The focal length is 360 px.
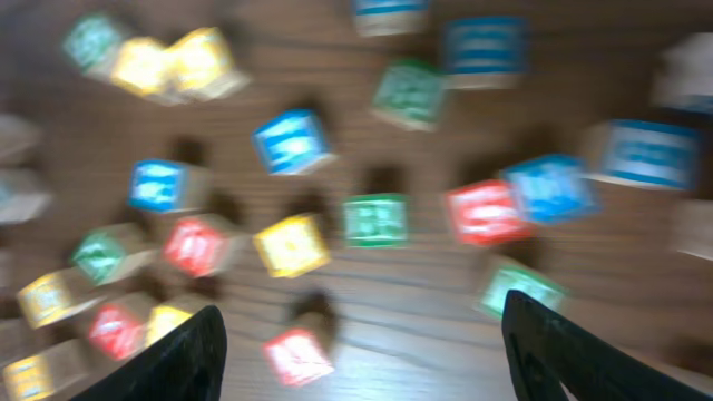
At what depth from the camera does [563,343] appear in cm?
6.8

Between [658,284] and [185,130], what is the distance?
0.319m

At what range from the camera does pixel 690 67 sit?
188mm

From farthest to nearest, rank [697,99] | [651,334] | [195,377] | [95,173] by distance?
[95,173] → [651,334] → [697,99] → [195,377]

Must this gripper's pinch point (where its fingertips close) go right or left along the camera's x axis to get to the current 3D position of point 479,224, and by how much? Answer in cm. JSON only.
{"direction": "right", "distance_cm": 6.9}

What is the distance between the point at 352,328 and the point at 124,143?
0.715 ft

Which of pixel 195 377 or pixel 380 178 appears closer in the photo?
pixel 195 377

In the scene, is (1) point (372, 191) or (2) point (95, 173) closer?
(1) point (372, 191)

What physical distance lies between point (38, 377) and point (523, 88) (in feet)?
1.254

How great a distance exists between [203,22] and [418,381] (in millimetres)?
288

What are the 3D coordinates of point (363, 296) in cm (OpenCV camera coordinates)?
(0.7, 6.5, 24.0)

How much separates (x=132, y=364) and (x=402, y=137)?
0.638 ft

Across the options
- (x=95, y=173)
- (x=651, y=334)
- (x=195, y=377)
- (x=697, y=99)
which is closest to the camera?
(x=195, y=377)

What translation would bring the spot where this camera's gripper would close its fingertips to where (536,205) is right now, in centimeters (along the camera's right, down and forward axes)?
(9.7, -3.1, 9.5)

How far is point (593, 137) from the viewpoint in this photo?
211 millimetres

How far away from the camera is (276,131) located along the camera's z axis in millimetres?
217

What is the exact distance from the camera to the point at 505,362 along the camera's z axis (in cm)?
22.4

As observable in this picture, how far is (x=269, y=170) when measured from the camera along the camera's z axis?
0.250 m

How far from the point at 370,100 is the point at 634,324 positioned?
0.682 feet

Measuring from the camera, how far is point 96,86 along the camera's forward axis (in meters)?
0.276

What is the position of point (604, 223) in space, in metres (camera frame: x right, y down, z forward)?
(0.148, 0.015, 0.211)

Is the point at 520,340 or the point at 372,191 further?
the point at 372,191

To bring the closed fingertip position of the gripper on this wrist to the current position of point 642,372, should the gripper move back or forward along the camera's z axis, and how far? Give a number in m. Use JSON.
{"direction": "back", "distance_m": 0.038}

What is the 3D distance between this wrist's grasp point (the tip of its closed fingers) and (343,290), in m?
0.150

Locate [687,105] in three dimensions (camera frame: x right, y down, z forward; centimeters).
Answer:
(18.1, -5.1, 19.4)

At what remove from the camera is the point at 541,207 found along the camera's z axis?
190 millimetres

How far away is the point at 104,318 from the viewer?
9.59 inches
